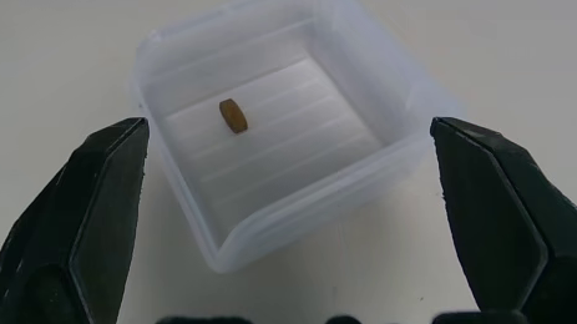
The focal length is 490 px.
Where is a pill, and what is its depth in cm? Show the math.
Position in the image: (233, 116)
Endpoints: (224, 99), (242, 132)
Span in the image = sqrt((242 - 224)^2 + (132 - 99)^2) = 38 px
True span: about 1.7 cm
Distance from the camera = focal length * true span / span in the image = 490 * 1.7 / 38 = 21.9 cm
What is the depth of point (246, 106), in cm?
22.5
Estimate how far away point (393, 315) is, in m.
0.17
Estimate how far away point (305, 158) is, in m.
0.21
